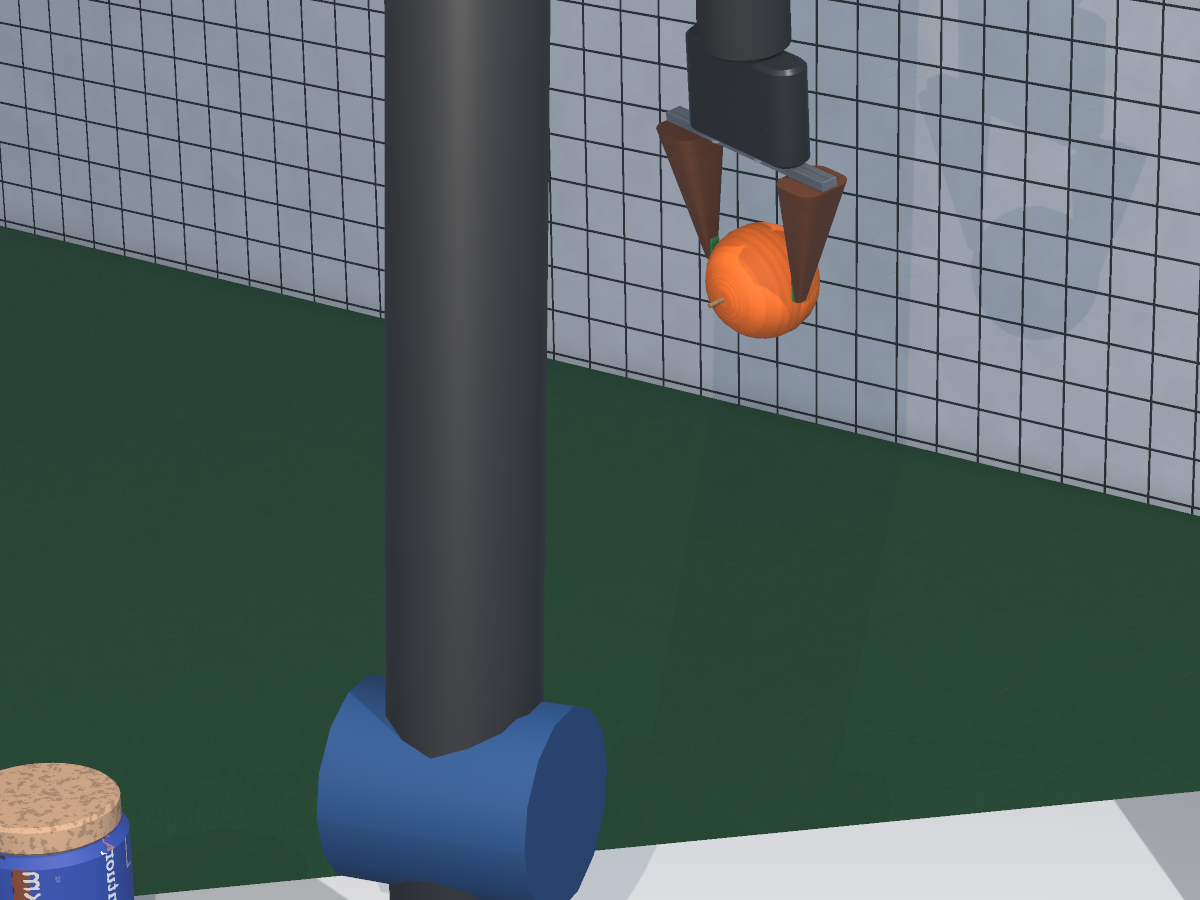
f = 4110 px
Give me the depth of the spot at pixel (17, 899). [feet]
6.6 feet.
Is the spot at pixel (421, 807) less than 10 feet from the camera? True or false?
True.
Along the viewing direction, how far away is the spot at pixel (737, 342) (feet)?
15.8 feet.
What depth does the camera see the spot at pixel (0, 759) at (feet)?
13.0 feet.
